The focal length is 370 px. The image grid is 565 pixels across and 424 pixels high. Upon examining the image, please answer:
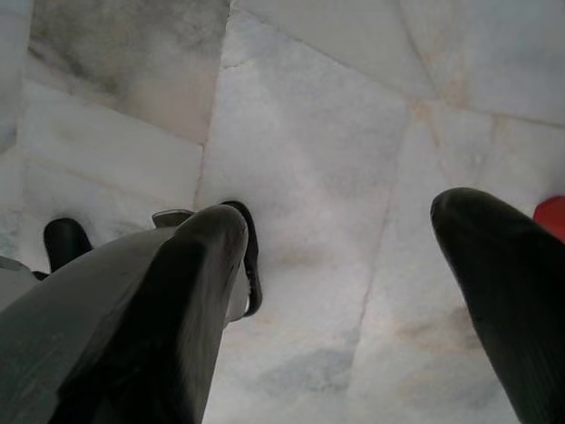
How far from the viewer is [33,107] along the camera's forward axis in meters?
0.609

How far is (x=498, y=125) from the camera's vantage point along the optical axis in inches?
24.71

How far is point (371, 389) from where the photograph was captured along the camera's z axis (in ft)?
2.226

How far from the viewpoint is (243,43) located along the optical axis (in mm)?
603

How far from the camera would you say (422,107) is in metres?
0.621

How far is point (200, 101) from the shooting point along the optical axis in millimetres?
611

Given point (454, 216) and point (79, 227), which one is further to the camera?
point (79, 227)

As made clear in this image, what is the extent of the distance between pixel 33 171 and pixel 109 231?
160 millimetres

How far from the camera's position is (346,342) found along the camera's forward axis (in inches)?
26.22

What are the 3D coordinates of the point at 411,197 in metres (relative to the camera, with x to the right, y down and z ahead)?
(0.224, -0.026, 0.637)

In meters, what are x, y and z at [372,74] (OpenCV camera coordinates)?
(0.151, -0.230, 0.613)

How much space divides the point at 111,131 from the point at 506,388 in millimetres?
655

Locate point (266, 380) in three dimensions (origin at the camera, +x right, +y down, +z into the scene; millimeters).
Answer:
(-30, 309, 673)

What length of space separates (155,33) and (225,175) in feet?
0.847

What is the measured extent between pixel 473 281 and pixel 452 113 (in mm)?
622

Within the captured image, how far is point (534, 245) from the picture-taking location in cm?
6.8

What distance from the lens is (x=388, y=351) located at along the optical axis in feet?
2.199

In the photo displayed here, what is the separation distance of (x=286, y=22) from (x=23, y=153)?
491 millimetres

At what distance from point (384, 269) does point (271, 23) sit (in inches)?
18.15

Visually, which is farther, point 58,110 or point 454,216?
point 58,110
